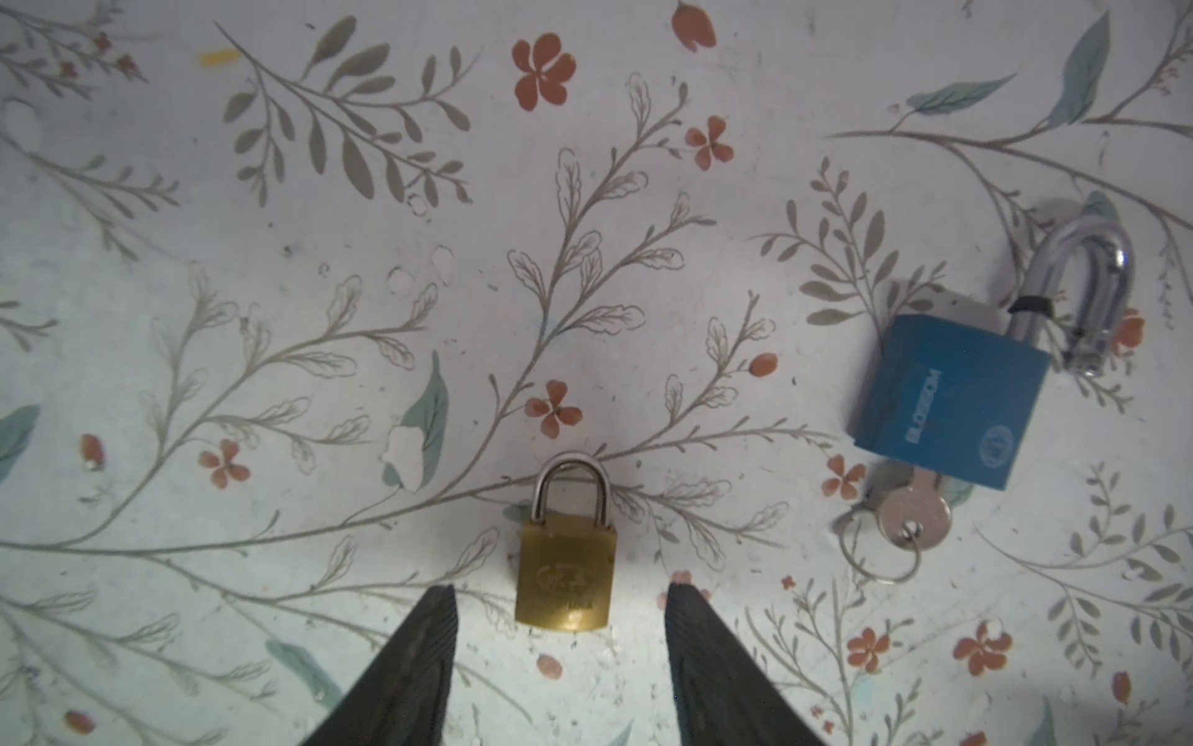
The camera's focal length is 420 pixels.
**Question:** In the picture, is moving to the blue padlock @ 959,382 from the centre a move away from or towards the left edge?
**Answer:** away from

**Question:** If you convert top-origin pixel y to y-up coordinates using y' = height - y, which has the smaller y', the gold padlock @ 569,545 or the blue padlock @ 959,382?
**Answer:** the gold padlock

**Question:** Scanning the picture left to right like English text, which would you reach first, the gold padlock @ 569,545 or the blue padlock @ 959,382?
**Answer:** the gold padlock

